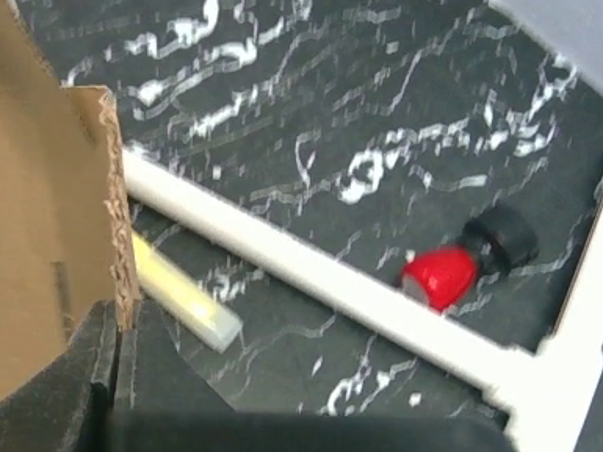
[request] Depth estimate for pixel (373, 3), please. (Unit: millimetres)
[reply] Approx. 538 millimetres.
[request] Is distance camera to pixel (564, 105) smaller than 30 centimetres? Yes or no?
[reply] No.
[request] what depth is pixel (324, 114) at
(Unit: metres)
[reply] Approx. 0.492 metres.
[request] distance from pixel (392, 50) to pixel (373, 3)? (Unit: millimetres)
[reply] Approx. 45 millimetres.
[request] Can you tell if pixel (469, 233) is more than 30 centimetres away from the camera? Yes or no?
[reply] Yes.
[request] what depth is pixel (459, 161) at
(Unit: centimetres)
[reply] Approx. 49.2 centimetres.
